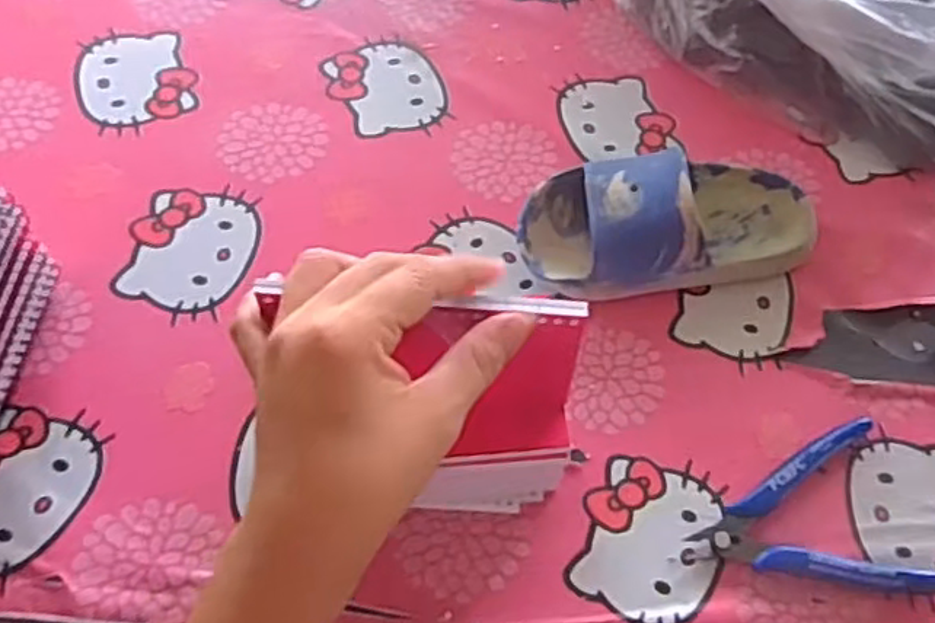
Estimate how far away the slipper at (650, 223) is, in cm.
50.0
